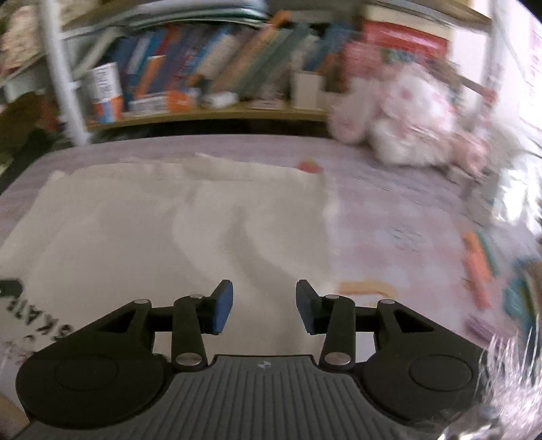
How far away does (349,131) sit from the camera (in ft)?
1.302

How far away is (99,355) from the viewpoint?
0.050 m

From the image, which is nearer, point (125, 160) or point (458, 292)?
point (458, 292)

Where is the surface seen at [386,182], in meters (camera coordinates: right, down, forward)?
(0.180, -0.062, 0.336)

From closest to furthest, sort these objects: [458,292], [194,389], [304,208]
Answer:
[194,389]
[458,292]
[304,208]

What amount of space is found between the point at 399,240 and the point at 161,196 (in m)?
0.298

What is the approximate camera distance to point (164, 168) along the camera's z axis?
1.171ft

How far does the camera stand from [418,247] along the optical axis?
0.246 m

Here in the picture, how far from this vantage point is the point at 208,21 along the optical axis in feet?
1.236

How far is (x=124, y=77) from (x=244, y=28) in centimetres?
30.2

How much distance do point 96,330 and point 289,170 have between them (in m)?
0.323

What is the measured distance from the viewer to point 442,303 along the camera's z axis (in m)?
0.193

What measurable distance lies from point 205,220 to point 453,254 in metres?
0.293

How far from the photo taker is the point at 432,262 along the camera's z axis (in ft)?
0.753

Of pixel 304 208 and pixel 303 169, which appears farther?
pixel 303 169

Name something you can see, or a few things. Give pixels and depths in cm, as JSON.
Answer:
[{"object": "wooden shelf", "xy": [210, 113], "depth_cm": 46.0}, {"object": "shirt", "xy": [176, 230], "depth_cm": 26.8}, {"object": "fluffy pink-and-white plush", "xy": [407, 122], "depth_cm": 32.5}, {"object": "tabletop", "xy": [390, 210], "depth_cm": 29.2}]

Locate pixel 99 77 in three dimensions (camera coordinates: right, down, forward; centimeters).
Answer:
(-35.8, -32.2, 39.6)

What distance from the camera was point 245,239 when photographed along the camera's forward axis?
25.2 centimetres
